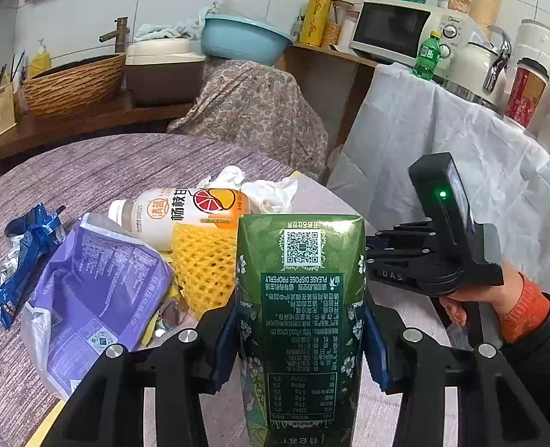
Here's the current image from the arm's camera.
sensor-to-microwave at [394, 29] distance: 0.629 m
sensor-to-point [392, 26] distance: 0.634 m
sensor-to-purple bag at [97, 296] distance: 0.178 m
